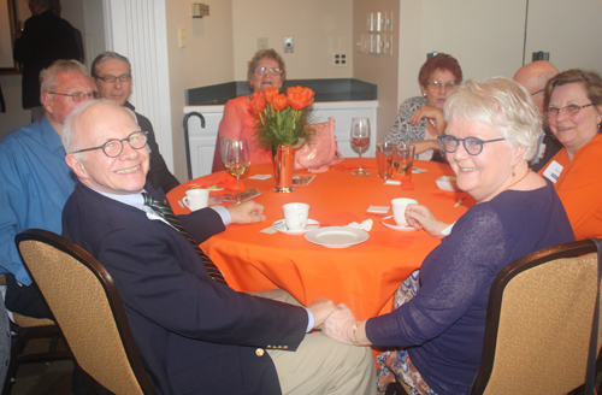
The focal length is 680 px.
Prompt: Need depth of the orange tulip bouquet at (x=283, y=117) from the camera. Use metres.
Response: 2.23 m

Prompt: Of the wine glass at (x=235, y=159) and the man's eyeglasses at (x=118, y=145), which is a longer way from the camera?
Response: the wine glass

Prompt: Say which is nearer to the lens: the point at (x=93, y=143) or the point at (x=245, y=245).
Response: the point at (x=93, y=143)

